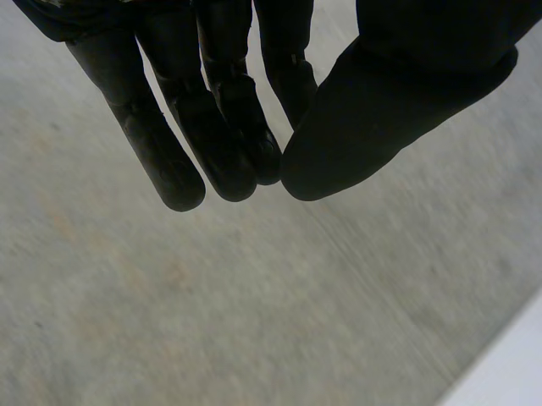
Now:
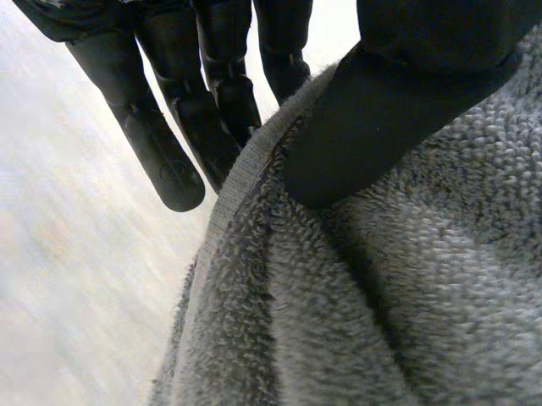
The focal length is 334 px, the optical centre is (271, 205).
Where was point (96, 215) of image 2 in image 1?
[188, 235]
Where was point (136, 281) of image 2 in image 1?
[243, 278]
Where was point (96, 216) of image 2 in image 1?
[188, 236]
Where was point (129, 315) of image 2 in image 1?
[249, 309]
